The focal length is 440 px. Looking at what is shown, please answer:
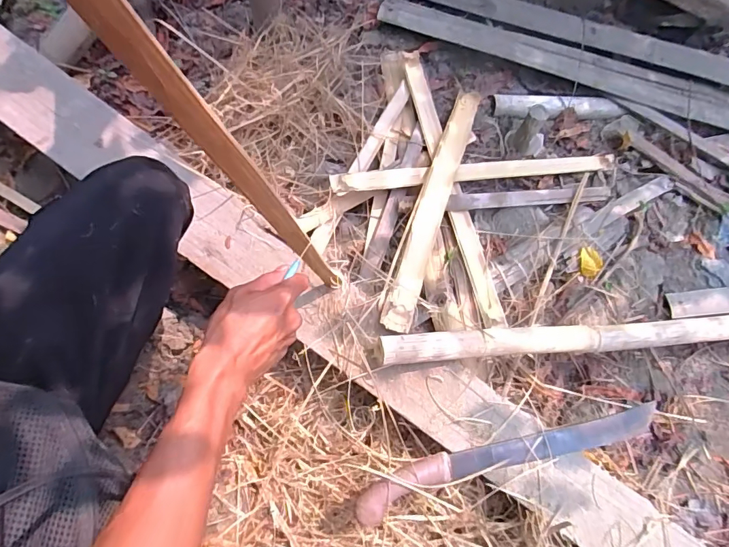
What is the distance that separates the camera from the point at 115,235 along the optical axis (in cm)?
42.5

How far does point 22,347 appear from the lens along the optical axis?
0.387 meters

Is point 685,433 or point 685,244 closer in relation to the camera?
point 685,433

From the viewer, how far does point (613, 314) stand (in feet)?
2.518

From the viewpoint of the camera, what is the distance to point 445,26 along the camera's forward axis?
928 millimetres

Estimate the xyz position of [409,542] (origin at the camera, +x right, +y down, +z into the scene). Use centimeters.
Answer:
(6.2, 36.7, 60.5)

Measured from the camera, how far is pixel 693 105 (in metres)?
0.898

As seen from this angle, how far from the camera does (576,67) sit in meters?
0.900

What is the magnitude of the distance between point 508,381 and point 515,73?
2.085ft

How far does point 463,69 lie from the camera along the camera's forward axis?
3.094 feet

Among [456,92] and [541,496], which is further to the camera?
[456,92]

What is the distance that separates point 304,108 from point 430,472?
64.4cm

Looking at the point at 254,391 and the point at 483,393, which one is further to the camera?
the point at 254,391

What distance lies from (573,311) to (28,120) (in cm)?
91.7

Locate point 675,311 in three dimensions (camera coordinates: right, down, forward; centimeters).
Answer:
(53.9, 6.5, 76.7)

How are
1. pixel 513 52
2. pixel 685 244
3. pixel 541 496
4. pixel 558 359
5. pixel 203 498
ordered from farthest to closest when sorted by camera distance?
pixel 513 52 → pixel 685 244 → pixel 558 359 → pixel 541 496 → pixel 203 498

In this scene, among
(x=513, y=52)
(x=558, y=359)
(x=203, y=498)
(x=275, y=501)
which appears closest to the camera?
(x=203, y=498)

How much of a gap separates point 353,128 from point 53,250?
0.567 metres

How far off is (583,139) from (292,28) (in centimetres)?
61.6

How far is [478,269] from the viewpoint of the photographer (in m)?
0.754

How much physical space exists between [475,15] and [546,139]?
1.023 feet

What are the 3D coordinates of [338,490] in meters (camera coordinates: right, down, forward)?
(-0.037, 0.310, 0.632)

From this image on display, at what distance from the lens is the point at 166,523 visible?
0.282 m
